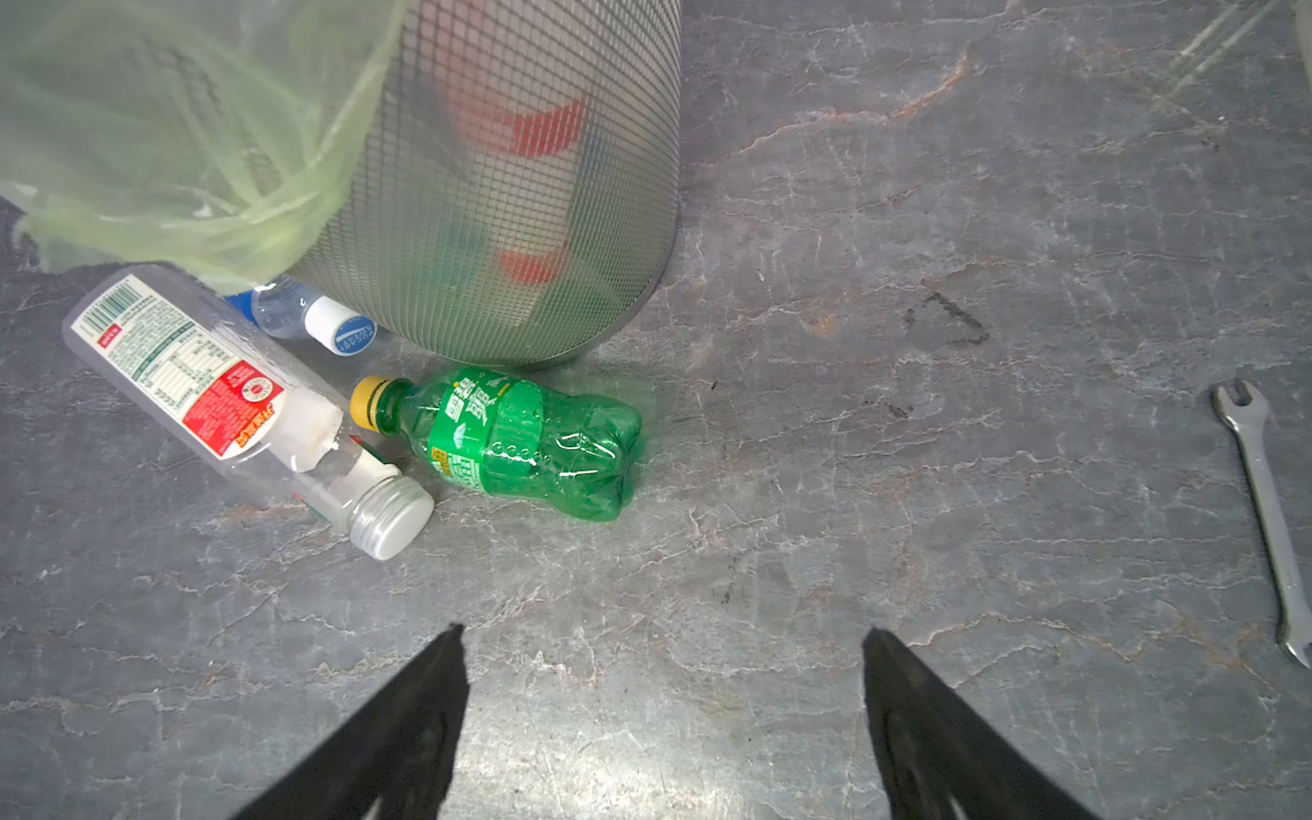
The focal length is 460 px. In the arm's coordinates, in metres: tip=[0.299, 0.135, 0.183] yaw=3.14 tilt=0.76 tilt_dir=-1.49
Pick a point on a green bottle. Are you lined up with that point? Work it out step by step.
Green bottle: at (525, 440)
Going straight down, the gripper lands at: (692, 590)
Offset right in the picture ≈ -0.081 m
Offset up in the picture ≈ 0.068 m
Picture right, in the arm's axes = (cos(yaw), sin(yaw)) = (cos(3.14), sin(3.14)) = (-1.000, 0.002)
Picture up, in the arm's axes = (-sin(yaw), cos(yaw)) = (-0.002, -1.000)
Move = offset right · picture right + offset up · picture up = -0.081 · (-1.000, 0.002) + 0.068 · (-0.002, -1.000) = (0.081, -0.068) m
Goal = tip + move = (0.299, 0.135) + (0.081, -0.068) = (0.380, 0.067) m
Distance to move = √(0.081² + (-0.068)²) = 0.106 m
Lined up (within 0.02 m)? 0.106 ≥ 0.02, so no
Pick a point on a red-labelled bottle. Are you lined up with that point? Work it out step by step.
Red-labelled bottle: at (234, 405)
Going straight down, the gripper lands at: (692, 590)
Offset right in the picture ≈ -0.234 m
Offset up in the picture ≈ 0.085 m
Picture right, in the arm's axes = (cos(yaw), sin(yaw)) = (cos(3.14), sin(3.14)) = (-1.000, 0.002)
Picture up, in the arm's axes = (-sin(yaw), cos(yaw)) = (-0.002, -1.000)
Move = offset right · picture right + offset up · picture up = -0.234 · (-1.000, 0.002) + 0.085 · (-0.002, -1.000) = (0.234, -0.085) m
Goal = tip + move = (0.299, 0.135) + (0.234, -0.085) = (0.533, 0.050) m
Distance to move = √(0.234² + (-0.085)²) = 0.249 m
Lined up (within 0.02 m)? 0.249 ≥ 0.02, so no
